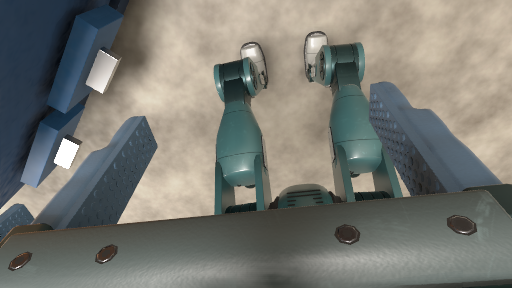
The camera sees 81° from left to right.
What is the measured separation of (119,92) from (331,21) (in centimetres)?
95.5

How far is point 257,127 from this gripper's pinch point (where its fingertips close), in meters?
0.540

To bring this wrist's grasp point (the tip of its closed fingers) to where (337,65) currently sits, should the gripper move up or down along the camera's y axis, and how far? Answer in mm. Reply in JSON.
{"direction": "up", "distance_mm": 175}

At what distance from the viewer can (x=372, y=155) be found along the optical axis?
23.86 inches

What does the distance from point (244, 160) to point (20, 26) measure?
1.850ft

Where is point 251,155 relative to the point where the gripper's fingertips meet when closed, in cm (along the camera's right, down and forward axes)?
(-0.9, 3.8, 49.0)

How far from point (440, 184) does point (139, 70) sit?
4.480 ft

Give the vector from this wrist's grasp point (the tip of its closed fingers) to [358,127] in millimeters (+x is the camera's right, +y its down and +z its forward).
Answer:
(212, -21, 469)

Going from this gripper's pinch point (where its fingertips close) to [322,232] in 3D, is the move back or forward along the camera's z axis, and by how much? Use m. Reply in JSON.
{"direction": "back", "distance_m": 0.093}

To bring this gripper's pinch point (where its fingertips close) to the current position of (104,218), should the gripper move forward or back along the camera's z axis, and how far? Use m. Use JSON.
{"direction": "back", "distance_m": 0.040}

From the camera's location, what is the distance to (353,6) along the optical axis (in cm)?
112.0

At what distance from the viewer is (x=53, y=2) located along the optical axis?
716mm

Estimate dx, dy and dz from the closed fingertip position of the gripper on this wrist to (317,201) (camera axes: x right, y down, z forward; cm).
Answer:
(11.1, 11.7, 38.8)

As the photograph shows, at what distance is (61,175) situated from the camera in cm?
164.2

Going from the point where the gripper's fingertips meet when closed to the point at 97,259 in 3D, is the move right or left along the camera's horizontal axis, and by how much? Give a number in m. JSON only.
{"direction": "left", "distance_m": 0.033}

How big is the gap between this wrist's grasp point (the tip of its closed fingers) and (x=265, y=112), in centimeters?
123.8

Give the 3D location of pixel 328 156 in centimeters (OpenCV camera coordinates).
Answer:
(36.5, 6.3, 151.1)

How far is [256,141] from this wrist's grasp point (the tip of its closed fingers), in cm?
51.1

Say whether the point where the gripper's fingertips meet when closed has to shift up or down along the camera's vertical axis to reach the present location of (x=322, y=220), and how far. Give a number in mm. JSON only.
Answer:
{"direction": "down", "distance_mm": 29}

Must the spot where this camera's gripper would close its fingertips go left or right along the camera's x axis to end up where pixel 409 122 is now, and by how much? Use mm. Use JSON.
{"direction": "right", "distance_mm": 55}
